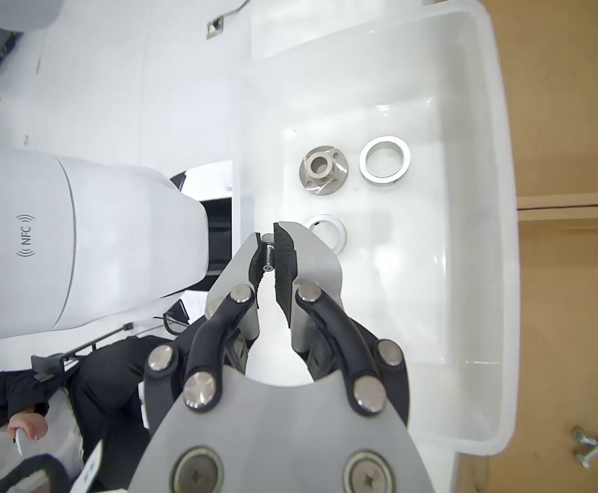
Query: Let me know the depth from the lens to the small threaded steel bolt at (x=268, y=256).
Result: 4.8in
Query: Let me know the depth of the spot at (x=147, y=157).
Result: 55.0in
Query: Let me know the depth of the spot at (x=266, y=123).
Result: 10.5in
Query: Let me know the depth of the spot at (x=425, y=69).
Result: 7.9in
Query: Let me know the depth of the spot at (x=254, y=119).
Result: 9.1in
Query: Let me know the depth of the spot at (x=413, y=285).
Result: 8.8in
